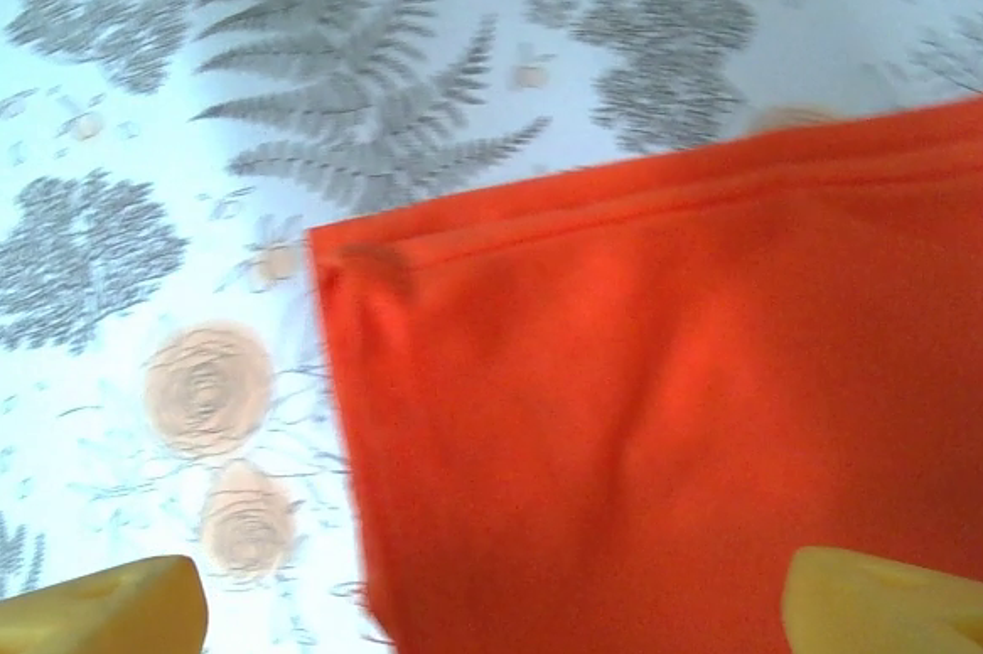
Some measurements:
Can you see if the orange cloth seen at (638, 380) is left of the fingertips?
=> no
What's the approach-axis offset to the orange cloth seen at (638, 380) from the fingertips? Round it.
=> around 8 cm
